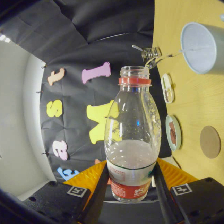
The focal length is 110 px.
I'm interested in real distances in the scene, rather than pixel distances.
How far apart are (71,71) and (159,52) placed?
91.1 cm

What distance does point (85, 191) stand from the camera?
0.208 ft

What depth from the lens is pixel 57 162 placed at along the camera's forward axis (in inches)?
44.21

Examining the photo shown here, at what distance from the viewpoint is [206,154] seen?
0.190m

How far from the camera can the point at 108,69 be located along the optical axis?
0.894 m

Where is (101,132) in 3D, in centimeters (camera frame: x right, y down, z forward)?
(-8.3, 17.9, 88.4)

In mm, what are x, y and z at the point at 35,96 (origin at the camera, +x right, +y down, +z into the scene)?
(-1128, -254, 1381)

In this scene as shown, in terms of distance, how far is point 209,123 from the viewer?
0.188 meters

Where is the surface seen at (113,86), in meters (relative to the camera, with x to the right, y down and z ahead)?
(0.008, -0.224, 0.865)

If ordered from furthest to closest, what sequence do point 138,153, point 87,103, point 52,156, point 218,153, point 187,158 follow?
1. point 52,156
2. point 87,103
3. point 187,158
4. point 218,153
5. point 138,153

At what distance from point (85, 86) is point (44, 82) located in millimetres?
735

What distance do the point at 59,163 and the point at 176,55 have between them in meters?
1.483

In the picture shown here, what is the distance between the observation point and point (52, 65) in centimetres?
122.5

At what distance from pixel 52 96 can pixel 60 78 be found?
25.4 centimetres

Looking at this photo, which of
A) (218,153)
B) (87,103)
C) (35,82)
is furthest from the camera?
(35,82)

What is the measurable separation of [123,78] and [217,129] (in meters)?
0.223

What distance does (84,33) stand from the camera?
0.825m

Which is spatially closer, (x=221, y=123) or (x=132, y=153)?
(x=132, y=153)

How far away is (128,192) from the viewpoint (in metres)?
0.102

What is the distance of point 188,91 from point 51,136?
4.408ft

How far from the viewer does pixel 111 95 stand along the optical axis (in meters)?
0.870
